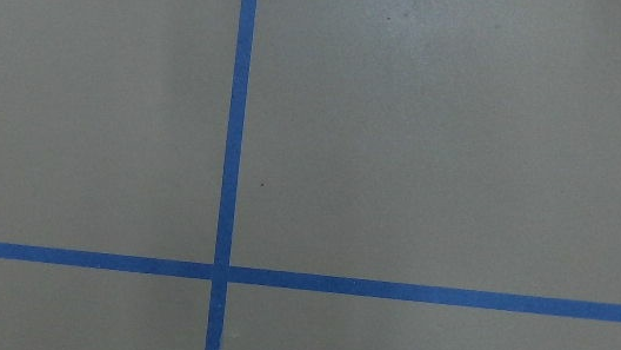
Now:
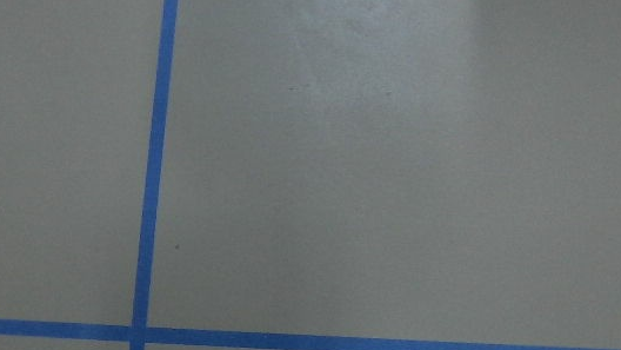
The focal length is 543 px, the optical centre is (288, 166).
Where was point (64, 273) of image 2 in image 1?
[144, 208]
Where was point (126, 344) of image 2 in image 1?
[208, 283]
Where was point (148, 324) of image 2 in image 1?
[231, 263]
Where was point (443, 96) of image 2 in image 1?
[559, 29]
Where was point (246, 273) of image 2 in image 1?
[334, 215]
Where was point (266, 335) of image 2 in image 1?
[354, 280]
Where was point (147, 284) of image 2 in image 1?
[230, 222]
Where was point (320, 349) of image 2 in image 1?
[411, 297]
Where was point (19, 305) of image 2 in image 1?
[99, 239]
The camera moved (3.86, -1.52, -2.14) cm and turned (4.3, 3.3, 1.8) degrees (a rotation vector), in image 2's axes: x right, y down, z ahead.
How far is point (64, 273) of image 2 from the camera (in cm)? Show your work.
In image 1: (144, 208)
Lens distortion: small
Corrected for the turn = (144, 208) rotated by (-4.3, -3.3, -1.8) degrees = (111, 256)
Disparity in x = 111 − 64 = 47 px
Pixels from centre = 111 − 288 = -177 px
Depth = (focal length × move right − pixels from centre × move ahead) / disparity = (543 × 3.86 − (-177) × (-2.14)) / 47 = (2095.98 − 378.78) / 47 = 1717.2 / 47 = 36.5 cm
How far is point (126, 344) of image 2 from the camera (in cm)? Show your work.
In image 1: (208, 283)
Lens distortion: small
Corrected for the turn = (208, 283) rotated by (-4.3, -3.3, -1.8) degrees = (178, 331)
Disparity in x = 178 − 126 = 52 px
Pixels from centre = 178 − 288 = -110 px
Depth = (focal length × move right − pixels from centre × move ahead) / disparity = (543 × 3.86 − (-110) × (-2.14)) / 52 = (2095.98 − 235.4) / 52 = 1860.58 / 52 = 35.8 cm
